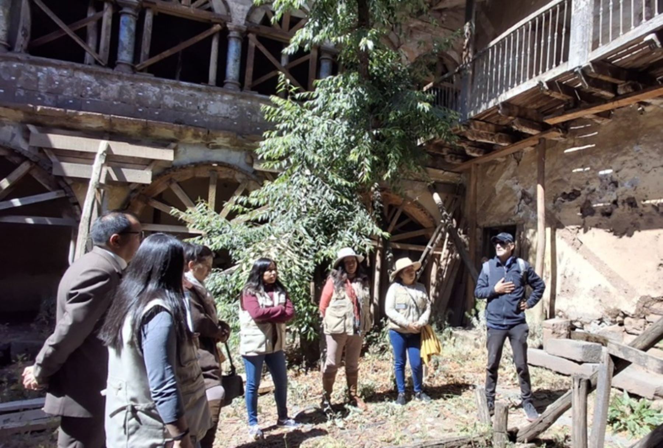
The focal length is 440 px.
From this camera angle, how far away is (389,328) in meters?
4.85

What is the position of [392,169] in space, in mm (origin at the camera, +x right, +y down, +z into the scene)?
(851, -759, 6090)

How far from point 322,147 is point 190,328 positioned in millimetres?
4423

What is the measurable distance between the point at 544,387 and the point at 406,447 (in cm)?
282

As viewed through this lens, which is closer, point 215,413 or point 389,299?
point 215,413

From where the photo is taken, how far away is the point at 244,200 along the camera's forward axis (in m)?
6.63

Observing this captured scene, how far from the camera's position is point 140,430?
6.39 feet

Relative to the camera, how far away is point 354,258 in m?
4.64

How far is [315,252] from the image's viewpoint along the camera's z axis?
5965mm

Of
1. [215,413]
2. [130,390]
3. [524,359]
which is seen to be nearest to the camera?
[130,390]

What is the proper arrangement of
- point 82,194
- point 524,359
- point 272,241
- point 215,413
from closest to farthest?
point 215,413 < point 524,359 < point 272,241 < point 82,194

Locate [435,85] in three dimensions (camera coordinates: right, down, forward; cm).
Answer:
(189, -253, 800)

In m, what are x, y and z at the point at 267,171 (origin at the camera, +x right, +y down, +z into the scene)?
(-1.16, -0.95, 8.00)

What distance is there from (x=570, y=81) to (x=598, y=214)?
1.97 meters

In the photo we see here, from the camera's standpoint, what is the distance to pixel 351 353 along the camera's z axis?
14.8 ft

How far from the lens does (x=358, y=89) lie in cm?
620

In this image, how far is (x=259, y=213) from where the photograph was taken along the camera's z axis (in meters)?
6.43

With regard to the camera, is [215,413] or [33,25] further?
[33,25]

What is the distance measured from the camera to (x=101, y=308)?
90.7 inches

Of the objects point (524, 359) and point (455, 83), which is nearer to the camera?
point (524, 359)

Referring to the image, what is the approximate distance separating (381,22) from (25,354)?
7.62 metres

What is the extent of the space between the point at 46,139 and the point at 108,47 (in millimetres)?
2093

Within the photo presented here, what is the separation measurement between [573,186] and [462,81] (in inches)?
101
